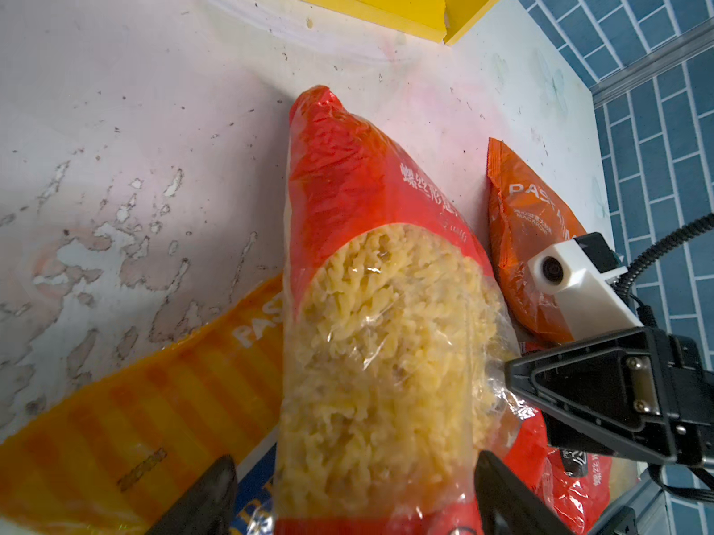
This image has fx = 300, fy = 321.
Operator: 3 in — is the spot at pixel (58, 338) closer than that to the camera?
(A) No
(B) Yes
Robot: A
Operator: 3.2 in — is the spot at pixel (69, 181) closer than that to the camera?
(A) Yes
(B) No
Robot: B
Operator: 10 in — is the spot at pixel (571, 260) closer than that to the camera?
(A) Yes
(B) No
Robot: A
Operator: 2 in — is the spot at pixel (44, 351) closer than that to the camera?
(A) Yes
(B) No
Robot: B
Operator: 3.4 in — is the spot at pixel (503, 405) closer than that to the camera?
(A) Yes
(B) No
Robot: B
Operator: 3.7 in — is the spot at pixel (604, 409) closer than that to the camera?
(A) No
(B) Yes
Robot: A
